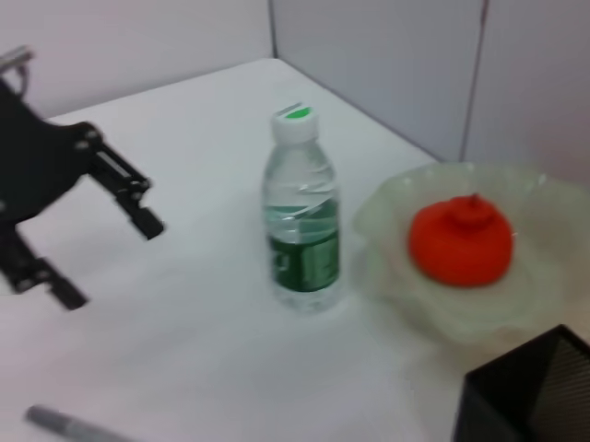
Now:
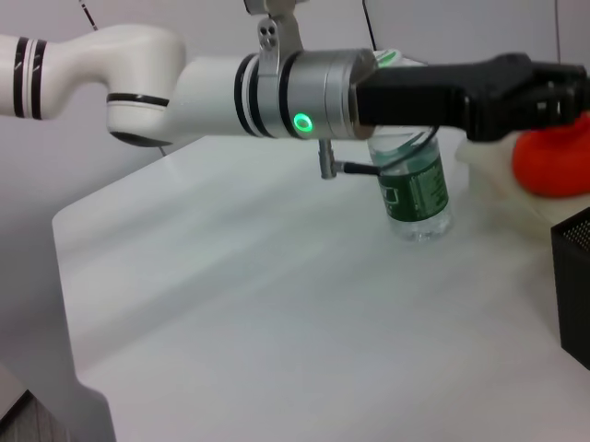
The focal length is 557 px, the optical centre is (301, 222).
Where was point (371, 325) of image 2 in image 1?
[235, 418]
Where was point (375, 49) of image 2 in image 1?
[276, 55]
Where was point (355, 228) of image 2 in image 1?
[232, 280]
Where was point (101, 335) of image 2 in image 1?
out of view
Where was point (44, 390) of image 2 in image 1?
out of view
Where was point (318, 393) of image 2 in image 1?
out of view
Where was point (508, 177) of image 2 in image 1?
[404, 251]
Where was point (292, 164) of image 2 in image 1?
[169, 179]
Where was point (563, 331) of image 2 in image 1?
out of view
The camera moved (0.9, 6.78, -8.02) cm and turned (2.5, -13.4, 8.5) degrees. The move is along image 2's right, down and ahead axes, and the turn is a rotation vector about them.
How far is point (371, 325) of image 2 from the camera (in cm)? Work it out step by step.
Match in image 1: (235, 418)
Lens distortion: small
Corrected for the turn = (235, 418) rotated by (-2.5, 13.4, -8.5) degrees = (398, 445)
Parallax in y = 445 - 325 = 120 px
Pixels from centre = 445 - 222 = 223 px
Depth = (focal length * move down - pixels from centre * move ahead) / parallax = (557 * 6.78 - 223 * (-8.02)) / 120 = (3776.46 - (-1788.46)) / 120 = 5564.92 / 120 = 46.4 cm
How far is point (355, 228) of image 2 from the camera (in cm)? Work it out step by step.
Match in image 1: (232, 280)
Lens distortion: small
Corrected for the turn = (232, 280) rotated by (-2.5, 13.4, -8.5) degrees = (374, 305)
Parallax in y = 305 - 228 = 77 px
Pixels from centre = 305 - 222 = 83 px
Depth = (focal length * move down - pixels from centre * move ahead) / parallax = (557 * 6.78 - 83 * (-8.02)) / 77 = (3776.46 - (-665.66)) / 77 = 4442.12 / 77 = 57.7 cm
